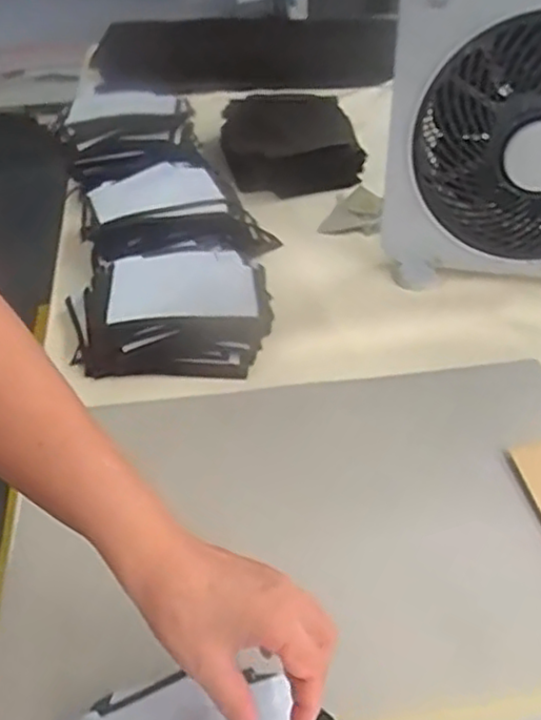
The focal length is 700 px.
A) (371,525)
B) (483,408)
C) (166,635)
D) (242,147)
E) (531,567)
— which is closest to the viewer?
(166,635)

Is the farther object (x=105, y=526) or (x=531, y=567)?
(x=531, y=567)

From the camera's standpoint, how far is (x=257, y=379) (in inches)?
29.82

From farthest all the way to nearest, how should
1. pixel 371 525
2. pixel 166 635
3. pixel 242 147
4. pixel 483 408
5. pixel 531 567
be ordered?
pixel 242 147, pixel 483 408, pixel 371 525, pixel 531 567, pixel 166 635

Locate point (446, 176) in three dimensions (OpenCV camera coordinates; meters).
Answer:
(0.202, -0.209, 0.795)

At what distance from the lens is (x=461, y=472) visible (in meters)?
0.667

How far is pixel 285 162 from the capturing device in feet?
3.350

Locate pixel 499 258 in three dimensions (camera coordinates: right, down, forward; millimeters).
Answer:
(269, -119, 810)

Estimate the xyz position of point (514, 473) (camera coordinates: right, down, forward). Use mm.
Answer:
(232, 108, 649)

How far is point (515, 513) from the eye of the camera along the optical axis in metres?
0.624

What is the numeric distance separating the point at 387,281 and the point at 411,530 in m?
0.351

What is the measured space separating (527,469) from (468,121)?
0.376 meters

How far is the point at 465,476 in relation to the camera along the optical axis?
66.3 cm

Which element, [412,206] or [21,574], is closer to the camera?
[21,574]

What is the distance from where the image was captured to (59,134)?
3.320 ft

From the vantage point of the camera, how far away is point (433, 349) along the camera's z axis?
0.781 meters

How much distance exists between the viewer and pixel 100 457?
0.387m

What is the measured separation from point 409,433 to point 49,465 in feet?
1.368

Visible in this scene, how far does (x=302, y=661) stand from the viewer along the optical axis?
0.393 metres

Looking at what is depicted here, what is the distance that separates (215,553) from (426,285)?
1.790 feet

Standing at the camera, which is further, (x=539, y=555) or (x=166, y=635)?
(x=539, y=555)

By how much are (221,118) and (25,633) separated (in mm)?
872

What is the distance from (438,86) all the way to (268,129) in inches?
14.12
